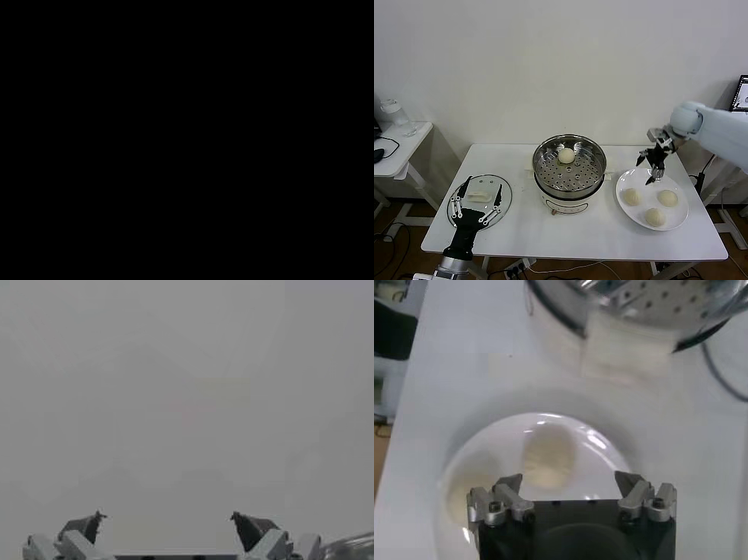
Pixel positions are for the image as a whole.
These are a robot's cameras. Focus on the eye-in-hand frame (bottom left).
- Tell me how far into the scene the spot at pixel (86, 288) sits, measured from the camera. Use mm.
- Around 748 mm
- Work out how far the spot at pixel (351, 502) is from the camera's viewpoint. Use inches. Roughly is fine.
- Around 31 in
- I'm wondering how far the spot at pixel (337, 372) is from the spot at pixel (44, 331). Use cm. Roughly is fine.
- Around 66 cm
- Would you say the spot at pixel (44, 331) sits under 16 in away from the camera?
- Nope
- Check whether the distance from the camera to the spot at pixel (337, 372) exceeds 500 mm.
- Yep
